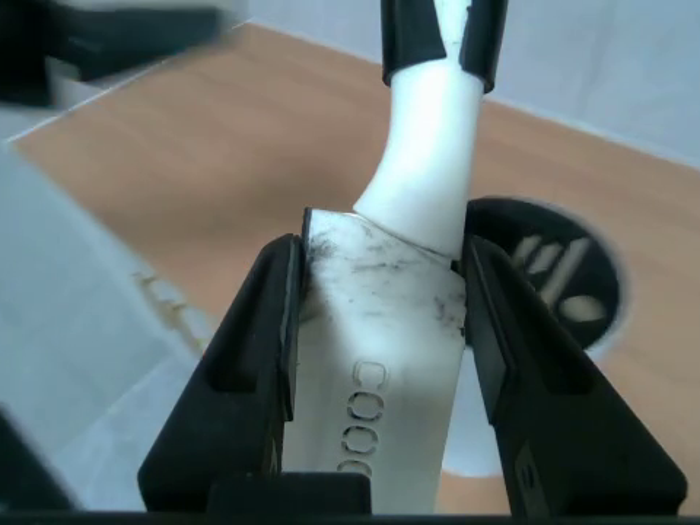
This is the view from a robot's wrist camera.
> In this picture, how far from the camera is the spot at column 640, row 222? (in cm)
56.7 centimeters
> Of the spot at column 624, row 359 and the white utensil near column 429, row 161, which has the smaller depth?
The white utensil near column 429, row 161
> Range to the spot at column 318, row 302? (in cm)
12.9 centimeters
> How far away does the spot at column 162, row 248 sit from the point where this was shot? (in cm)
62.0 centimeters
